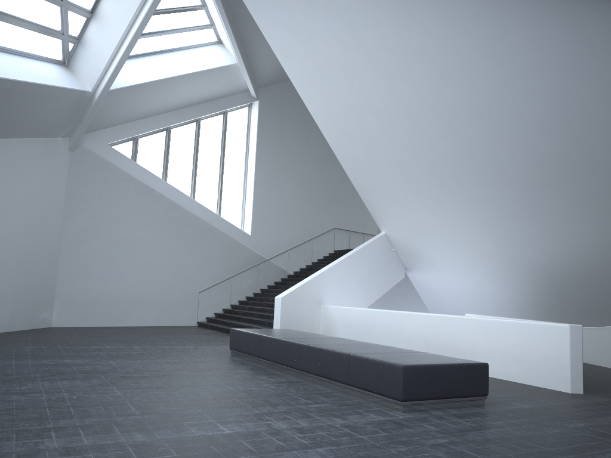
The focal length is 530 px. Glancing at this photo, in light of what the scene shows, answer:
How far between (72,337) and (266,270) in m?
10.1

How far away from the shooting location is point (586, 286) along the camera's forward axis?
12.1 metres

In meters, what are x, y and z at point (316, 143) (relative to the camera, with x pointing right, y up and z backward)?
(0.53, 4.08, -25.20)

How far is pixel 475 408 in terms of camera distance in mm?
6913

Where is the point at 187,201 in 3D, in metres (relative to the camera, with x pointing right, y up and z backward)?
(-4.45, 1.05, -20.00)

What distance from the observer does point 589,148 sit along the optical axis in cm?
884

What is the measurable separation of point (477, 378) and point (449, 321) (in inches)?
159

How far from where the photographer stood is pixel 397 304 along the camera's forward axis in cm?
2608

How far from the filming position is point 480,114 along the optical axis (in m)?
10.2

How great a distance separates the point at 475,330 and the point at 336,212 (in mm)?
15920

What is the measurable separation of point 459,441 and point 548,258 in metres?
8.34

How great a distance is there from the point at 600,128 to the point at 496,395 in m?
4.48

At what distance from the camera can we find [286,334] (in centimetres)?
1048

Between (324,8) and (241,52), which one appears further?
(241,52)

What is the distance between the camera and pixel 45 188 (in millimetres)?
15621

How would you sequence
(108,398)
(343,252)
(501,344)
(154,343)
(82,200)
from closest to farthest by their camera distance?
(108,398) < (501,344) < (154,343) < (82,200) < (343,252)

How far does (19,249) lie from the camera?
14.5 meters

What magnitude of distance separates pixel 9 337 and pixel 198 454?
10352 millimetres

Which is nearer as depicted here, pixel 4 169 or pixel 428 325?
pixel 428 325

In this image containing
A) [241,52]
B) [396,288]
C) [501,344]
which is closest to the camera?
[501,344]

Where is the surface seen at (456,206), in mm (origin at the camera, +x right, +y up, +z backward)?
(3890, 593, -13664)

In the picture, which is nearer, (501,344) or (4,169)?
(501,344)

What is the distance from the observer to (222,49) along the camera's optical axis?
64.6 feet
